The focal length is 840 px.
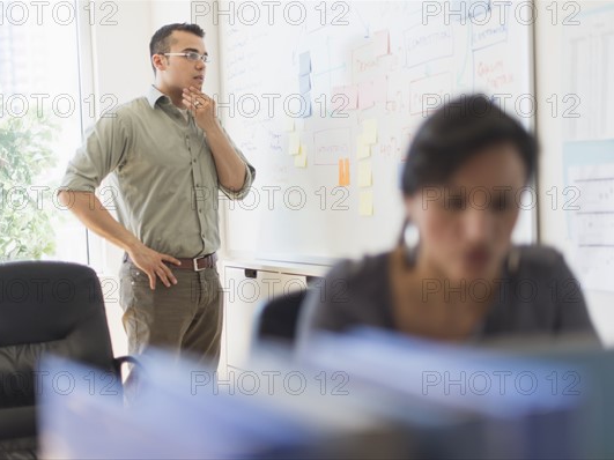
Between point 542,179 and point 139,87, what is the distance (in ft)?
8.16

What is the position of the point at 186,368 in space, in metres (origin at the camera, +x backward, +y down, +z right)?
(-0.41, 0.07, -0.06)

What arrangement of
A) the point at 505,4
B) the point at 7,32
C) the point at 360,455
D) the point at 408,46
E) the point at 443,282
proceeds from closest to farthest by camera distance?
1. the point at 360,455
2. the point at 443,282
3. the point at 505,4
4. the point at 408,46
5. the point at 7,32

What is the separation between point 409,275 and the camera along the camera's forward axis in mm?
489

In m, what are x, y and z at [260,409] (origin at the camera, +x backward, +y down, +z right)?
(-0.36, 0.08, -0.02)

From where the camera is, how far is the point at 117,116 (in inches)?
116

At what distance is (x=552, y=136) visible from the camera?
6.93 ft

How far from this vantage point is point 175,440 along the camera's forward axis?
0.36 meters

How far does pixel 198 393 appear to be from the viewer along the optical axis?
1.23 feet

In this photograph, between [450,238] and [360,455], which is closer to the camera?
[360,455]

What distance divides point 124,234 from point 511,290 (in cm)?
249

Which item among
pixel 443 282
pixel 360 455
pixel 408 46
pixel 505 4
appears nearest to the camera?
pixel 360 455

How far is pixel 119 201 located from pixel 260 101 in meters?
0.81

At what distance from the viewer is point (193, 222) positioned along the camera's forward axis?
118 inches

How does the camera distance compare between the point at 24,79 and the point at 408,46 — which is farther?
the point at 24,79

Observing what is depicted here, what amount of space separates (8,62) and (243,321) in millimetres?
1691

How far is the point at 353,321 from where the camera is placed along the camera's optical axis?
49 centimetres

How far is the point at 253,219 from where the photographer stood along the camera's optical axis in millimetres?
3661

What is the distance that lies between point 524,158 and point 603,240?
1597 mm

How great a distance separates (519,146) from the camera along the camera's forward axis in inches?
19.1

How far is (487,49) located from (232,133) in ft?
5.64

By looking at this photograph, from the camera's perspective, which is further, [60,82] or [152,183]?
[60,82]

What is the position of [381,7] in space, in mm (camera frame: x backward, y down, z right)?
(-2789, -740, 246)
